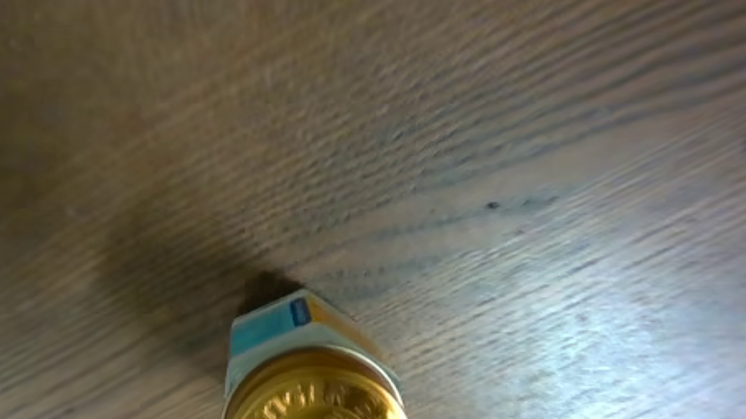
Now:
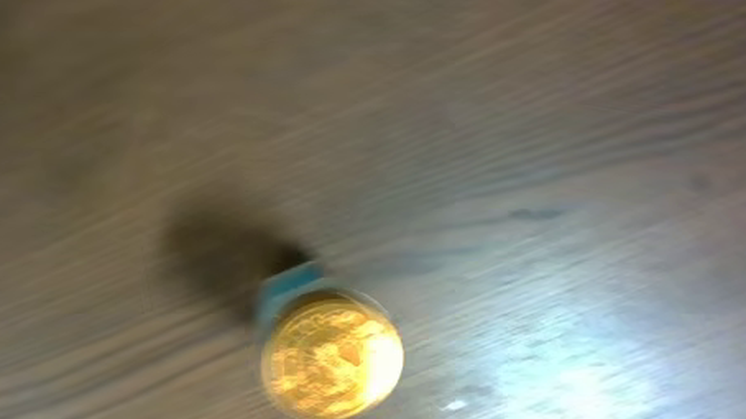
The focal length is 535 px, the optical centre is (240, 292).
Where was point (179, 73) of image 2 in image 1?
[4, 58]
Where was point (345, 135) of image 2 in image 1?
[240, 120]
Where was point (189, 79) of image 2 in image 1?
[18, 66]
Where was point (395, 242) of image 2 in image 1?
[326, 259]
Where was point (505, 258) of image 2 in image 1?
[481, 268]
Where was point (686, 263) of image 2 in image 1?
[740, 254]
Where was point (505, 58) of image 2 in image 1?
out of view
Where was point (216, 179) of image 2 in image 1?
[74, 197]
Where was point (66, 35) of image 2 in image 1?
out of view
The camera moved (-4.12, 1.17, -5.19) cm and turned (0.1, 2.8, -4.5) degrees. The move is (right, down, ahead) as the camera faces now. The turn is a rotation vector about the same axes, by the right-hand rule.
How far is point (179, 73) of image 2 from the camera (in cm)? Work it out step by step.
Same point in image 1: (4, 58)
Lens distortion: small
Corrected for the turn = (4, 58) rotated by (-0.1, -2.8, 4.5) degrees = (-8, 35)
Parallax in x = -8 - 179 = -187 px
Pixels from centre = -8 - 240 = -248 px
Depth = (focal length * move right - pixels from centre * move ahead) / parallax = (535 * (-4.12) - (-248) * (-5.19)) / (-187) = (-2204.2 - 1287.12) / (-187) = -3491.32 / (-187) = 18.7 cm
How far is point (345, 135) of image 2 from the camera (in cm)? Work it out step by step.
Same point in image 1: (240, 120)
Lens distortion: small
Corrected for the turn = (240, 120) rotated by (-0.1, -2.8, 4.5) degrees = (227, 120)
Parallax in x = 227 - 345 = -118 px
Pixels from centre = 227 - 240 = -13 px
Depth = (focal length * move right - pixels from centre * move ahead) / parallax = (535 * (-4.12) - (-13) * (-5.19)) / (-118) = (-2204.2 - 67.47) / (-118) = -2271.67 / (-118) = 19.3 cm
